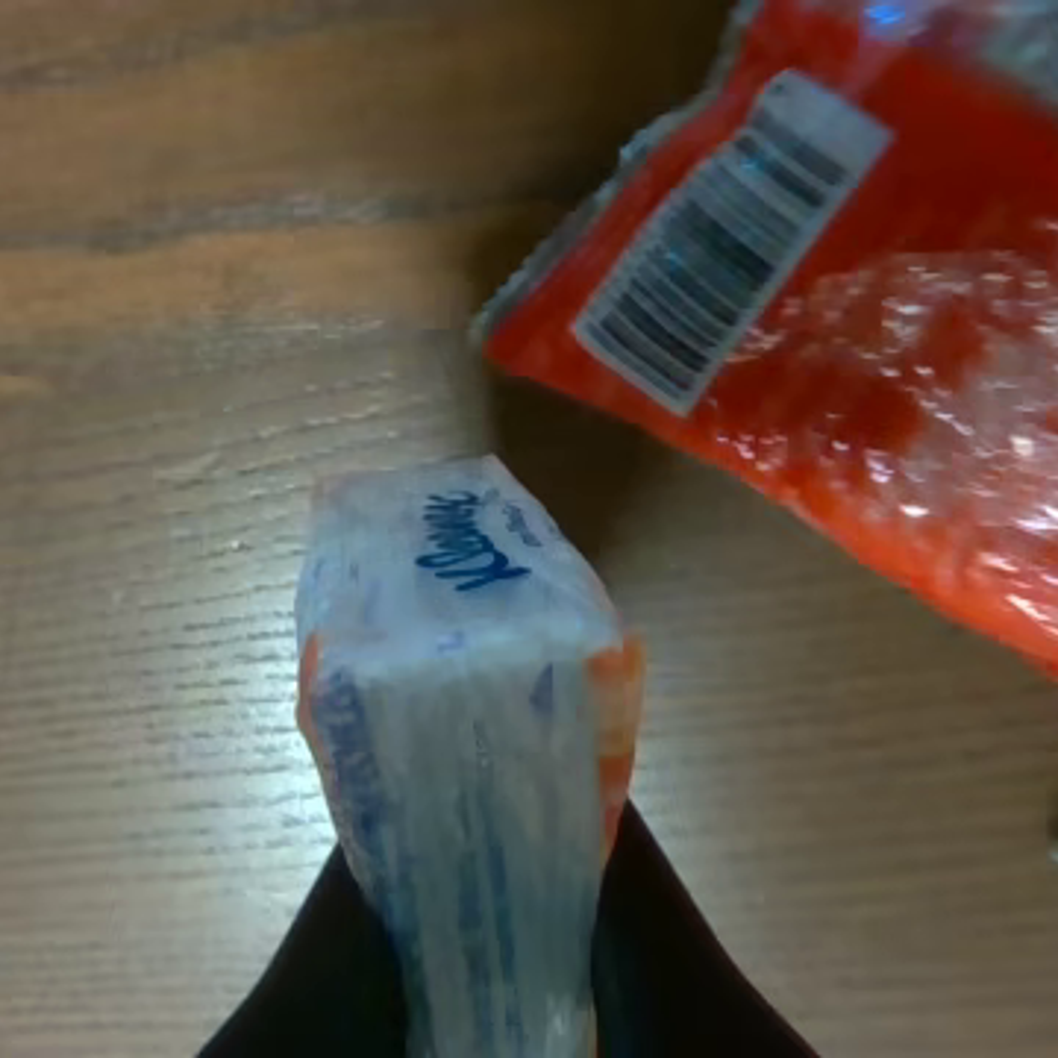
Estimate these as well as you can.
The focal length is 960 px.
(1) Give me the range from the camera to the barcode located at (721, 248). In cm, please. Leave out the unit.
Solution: 12.2
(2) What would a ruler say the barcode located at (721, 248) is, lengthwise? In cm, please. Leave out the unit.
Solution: 4.3
